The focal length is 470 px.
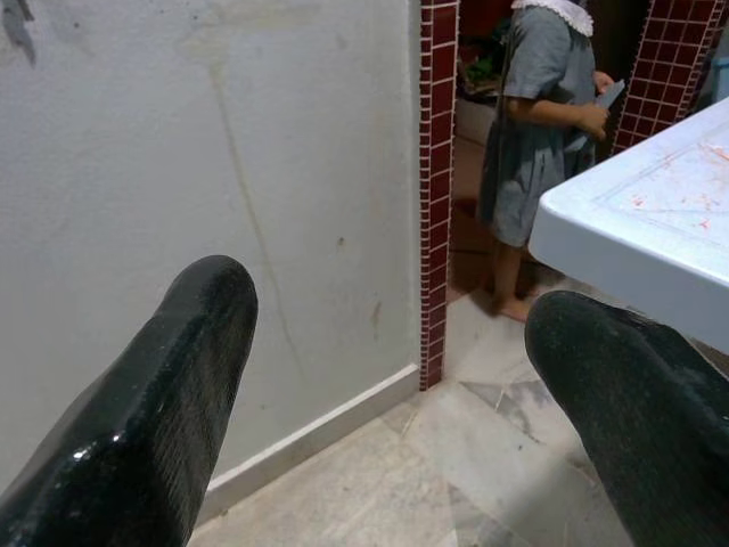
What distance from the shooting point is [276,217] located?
674 mm

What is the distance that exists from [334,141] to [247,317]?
606 mm

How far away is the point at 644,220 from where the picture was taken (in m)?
0.294

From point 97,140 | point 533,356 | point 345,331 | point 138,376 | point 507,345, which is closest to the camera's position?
point 138,376

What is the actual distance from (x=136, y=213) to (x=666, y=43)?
134.9 centimetres

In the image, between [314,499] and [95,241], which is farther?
[314,499]

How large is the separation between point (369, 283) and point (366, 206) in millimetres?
152

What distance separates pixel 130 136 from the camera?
1.714ft

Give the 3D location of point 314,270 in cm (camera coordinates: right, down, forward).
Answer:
(-8.2, 0.2, 76.1)

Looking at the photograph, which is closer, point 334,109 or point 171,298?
point 171,298

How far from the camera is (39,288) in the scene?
1.763 feet

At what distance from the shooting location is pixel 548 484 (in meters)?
0.876

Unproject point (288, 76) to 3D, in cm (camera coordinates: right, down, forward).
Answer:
(-9.7, -24.8, 59.4)

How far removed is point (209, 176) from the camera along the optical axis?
23.32 inches

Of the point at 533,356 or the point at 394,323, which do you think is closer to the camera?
the point at 533,356

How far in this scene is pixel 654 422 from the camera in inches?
2.61

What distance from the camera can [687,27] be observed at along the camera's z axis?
1.154m

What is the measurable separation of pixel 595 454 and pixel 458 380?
1.043m

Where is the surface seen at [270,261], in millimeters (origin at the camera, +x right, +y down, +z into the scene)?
(-143, -12, 704)

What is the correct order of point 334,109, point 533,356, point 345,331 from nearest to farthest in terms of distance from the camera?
point 533,356 → point 334,109 → point 345,331

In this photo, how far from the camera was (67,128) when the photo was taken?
486mm

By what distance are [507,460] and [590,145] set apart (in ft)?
2.218

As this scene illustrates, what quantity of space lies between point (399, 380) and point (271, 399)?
0.969ft
